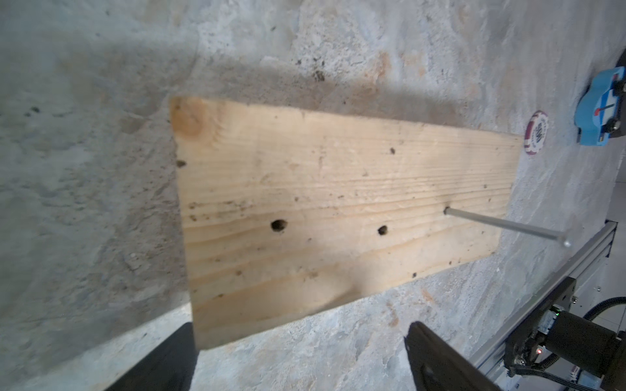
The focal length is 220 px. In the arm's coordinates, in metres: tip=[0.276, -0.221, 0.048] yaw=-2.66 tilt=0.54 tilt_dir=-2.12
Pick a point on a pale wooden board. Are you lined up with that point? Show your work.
Pale wooden board: pixel (309, 168)
Spot straight below the gripper: (275, 285)
Gap right in the image ≈ 0.001 m
Gap up in the image ≈ 0.064 m
Image right, in the arm's axes = (cos(yaw), sin(yaw)) = (cos(-2.66), sin(-2.66)) = (-0.886, -0.463)
Image up, in the arm's axes = (-sin(yaw), cos(yaw)) = (0.463, -0.886)
Move = gap right × image right + gap up × image up = 0.001 × (-0.886, -0.463) + 0.064 × (0.463, -0.886) = (0.029, -0.057) m
Target = tip + move = (0.276, -0.221) + (0.029, -0.057) = (0.305, -0.278) m
Length of the move = √(0.029² + (-0.057)²) = 0.064 m
Lined up (within 0.02 m)? 0.064 ≥ 0.02, so no
